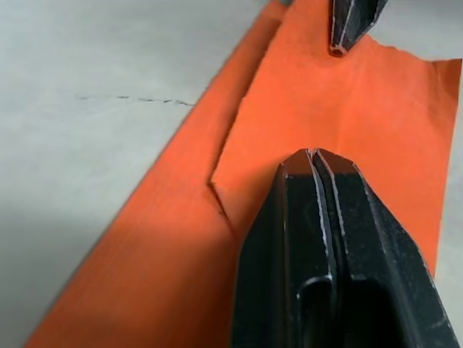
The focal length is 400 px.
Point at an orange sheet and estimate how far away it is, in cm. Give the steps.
Location: (377, 106)
Endpoints: (242, 103), (451, 140)
Span in the image = sqrt((451 - 242)**2 + (140 - 103)**2) = 212 px
Actual span ~ 6.2 cm
Distance = focal length * actual span / span in the image = 400 * 6.2 / 212 = 11.7 cm
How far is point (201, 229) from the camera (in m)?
0.084
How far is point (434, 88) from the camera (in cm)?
12.6
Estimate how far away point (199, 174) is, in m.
0.089
